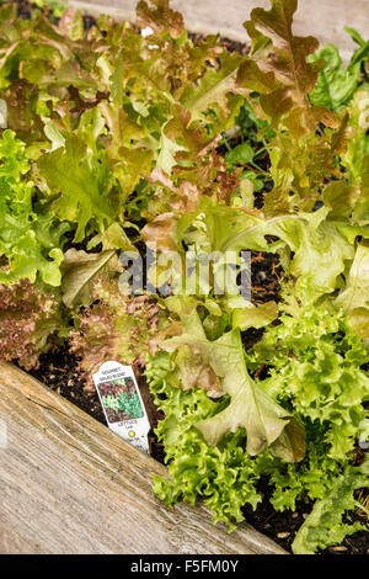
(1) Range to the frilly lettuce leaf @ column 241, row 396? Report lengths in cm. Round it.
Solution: I'd estimate 64 centimeters.
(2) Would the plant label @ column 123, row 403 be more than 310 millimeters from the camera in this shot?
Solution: Yes
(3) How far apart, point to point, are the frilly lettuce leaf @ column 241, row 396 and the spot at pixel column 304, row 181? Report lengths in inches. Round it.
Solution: About 7 inches apart.
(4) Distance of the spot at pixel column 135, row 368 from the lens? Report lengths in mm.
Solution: Its depth is about 713 millimeters.
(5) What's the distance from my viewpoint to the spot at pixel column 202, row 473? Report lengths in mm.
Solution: 638 millimeters from the camera.
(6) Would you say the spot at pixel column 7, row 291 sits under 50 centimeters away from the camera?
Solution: No
